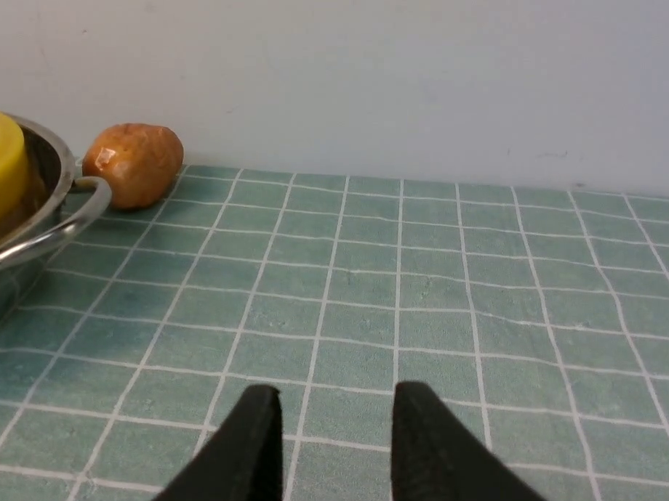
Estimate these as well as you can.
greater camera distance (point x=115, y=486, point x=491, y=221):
Point x=491, y=221
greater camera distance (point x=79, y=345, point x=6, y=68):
Point x=6, y=68
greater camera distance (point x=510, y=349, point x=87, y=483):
Point x=510, y=349
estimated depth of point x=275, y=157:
55.7 centimetres
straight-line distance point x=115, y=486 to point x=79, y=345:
10.2 centimetres
